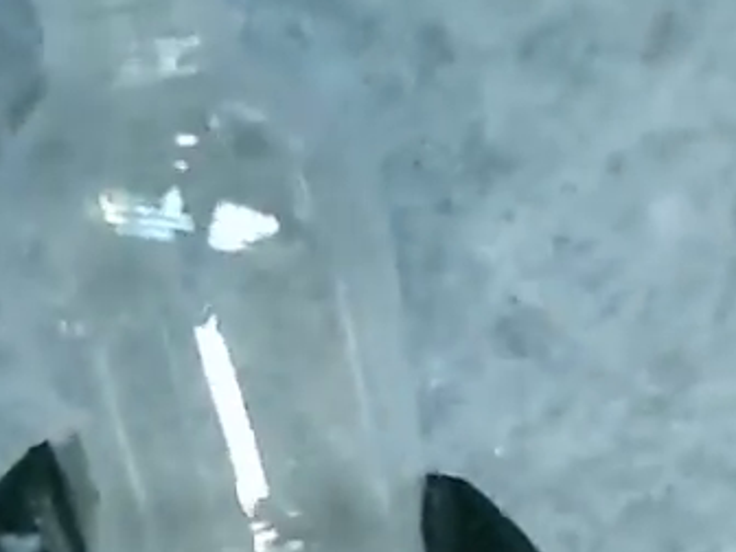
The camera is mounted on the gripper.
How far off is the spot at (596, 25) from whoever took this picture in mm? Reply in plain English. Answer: About 112 millimeters.
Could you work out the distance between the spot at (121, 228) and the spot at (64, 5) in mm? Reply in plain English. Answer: My estimate is 26 millimeters.
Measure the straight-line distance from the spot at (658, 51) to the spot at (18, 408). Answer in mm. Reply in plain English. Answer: About 94 millimeters.
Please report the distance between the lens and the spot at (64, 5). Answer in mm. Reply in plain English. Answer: The depth is 111 millimeters.
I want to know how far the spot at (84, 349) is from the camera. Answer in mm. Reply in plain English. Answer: The camera is 126 millimeters from the spot at (84, 349).
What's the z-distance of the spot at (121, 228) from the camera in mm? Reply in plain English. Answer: 116 millimeters.
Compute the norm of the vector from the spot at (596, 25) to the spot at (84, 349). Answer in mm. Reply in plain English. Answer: Just about 73 millimeters.
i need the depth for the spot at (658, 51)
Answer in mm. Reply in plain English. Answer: I'd estimate 113 millimeters.
